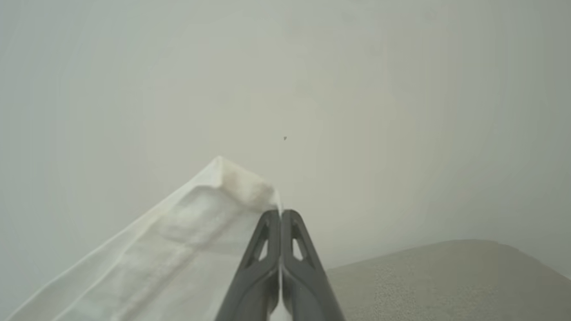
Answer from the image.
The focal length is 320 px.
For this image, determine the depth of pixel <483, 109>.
0.532 m
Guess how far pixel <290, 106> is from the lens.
0.547 m
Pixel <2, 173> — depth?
0.566 m
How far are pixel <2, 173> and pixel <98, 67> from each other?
0.266 m
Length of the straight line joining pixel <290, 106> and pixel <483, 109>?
0.317 m
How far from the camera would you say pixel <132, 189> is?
0.569 m
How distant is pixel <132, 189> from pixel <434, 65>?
0.546 m
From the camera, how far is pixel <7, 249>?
0.583 m
